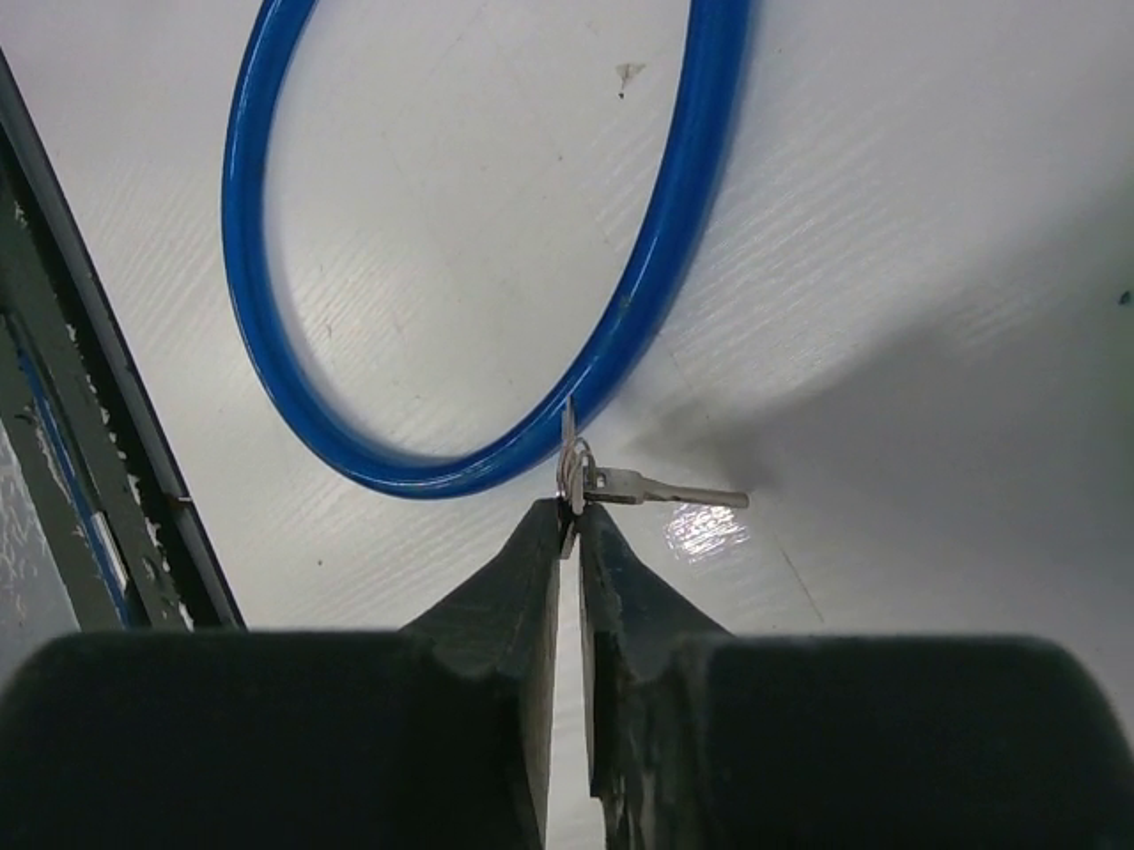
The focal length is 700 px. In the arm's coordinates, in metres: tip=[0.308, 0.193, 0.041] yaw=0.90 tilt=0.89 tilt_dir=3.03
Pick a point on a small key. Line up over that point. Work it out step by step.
Small key: pixel (608, 486)
Going straight down, the gripper lands at: (630, 495)
Gap right in the picture ≈ 0.000 m
Gap up in the picture ≈ 0.004 m
Picture right, in the arm's axes = (cos(yaw), sin(yaw)) = (cos(0.90), sin(0.90)) = (0.622, 0.783)
Picture up, in the arm's axes = (-sin(yaw), cos(yaw)) = (-0.783, 0.622)
Move = gap right × picture right + gap up × picture up = 0.000 × (0.622, 0.783) + 0.004 × (-0.783, 0.622) = (-0.003, 0.002) m
New position = tip + move = (0.308, 0.193) + (-0.003, 0.002) = (0.305, 0.195) m
Length of the move = √((-0.003)² + 0.002²) = 0.004 m
Lined up already (within 0.02 m)? 0.004 < 0.02, so yes
